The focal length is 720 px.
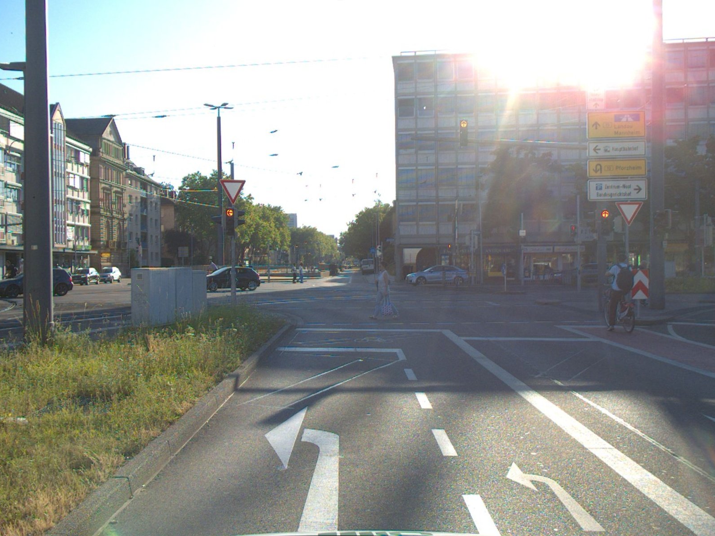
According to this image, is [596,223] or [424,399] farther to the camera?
[596,223]

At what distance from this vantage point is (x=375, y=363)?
1137 cm

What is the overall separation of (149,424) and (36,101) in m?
6.70

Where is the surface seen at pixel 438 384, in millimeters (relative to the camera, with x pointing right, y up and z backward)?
(1059, -1451, -9494)

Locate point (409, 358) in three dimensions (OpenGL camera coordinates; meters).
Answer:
(0.86, -1.45, -12.13)

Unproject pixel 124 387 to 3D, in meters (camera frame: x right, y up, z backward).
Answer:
(-2.62, -1.28, -8.04)

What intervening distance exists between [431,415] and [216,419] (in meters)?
2.21

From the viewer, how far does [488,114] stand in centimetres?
6526

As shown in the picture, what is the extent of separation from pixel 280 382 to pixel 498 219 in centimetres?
5399

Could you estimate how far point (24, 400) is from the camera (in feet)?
24.6

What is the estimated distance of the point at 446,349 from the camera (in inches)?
529

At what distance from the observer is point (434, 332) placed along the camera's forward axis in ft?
54.4

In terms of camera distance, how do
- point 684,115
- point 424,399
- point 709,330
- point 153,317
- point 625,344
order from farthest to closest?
point 684,115
point 709,330
point 625,344
point 153,317
point 424,399

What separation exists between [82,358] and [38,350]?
87 centimetres

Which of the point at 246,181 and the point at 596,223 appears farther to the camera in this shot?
the point at 596,223

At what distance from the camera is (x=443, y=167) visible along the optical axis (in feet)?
215

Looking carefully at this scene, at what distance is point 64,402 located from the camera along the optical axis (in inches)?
259

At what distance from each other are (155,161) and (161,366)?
76.1ft

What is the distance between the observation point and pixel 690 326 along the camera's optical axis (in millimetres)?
18471

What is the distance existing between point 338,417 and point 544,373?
4.28 meters

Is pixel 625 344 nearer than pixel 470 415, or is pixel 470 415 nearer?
pixel 470 415

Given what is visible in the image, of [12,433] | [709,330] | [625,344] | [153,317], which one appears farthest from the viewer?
[709,330]

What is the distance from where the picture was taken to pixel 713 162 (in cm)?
5848
